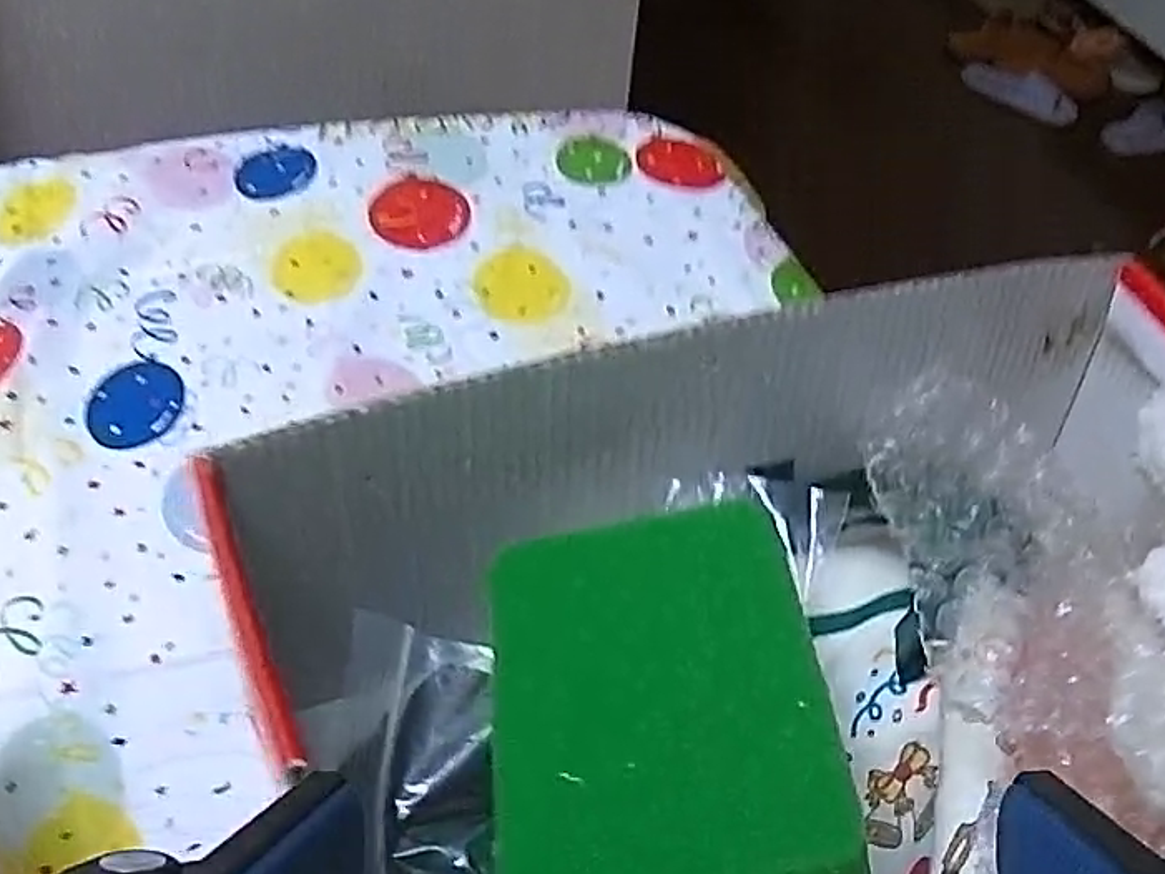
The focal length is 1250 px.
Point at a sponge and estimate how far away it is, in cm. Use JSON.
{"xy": [672, 780], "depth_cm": 23.4}
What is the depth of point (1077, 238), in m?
1.93
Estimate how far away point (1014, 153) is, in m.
2.08
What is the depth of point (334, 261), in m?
0.48
